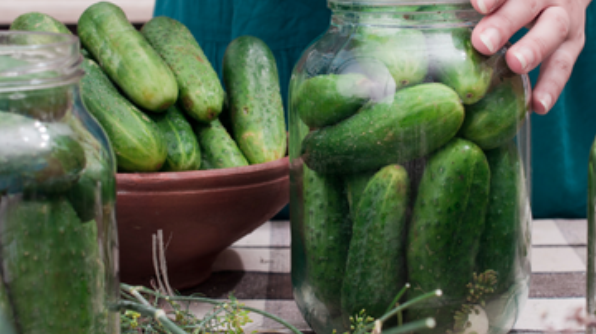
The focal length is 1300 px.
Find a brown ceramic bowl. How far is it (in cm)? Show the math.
Position in the image: (194, 217)
Opposite edges: (120, 245), (288, 179)
Apparent size = √((288 - 120)² + (245 - 179)²) = 180 px
Real size ≈ 11.1 cm
Distance from the camera = focal length · real size / apparent size = 1300 · 11.1 / 180 = 80.2 cm
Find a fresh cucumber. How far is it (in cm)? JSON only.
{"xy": [52, 296], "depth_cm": 59.5}
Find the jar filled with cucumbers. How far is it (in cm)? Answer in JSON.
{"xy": [409, 171], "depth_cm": 70.7}
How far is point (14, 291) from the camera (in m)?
0.58
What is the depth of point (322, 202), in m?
0.73
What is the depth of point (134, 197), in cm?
77.6
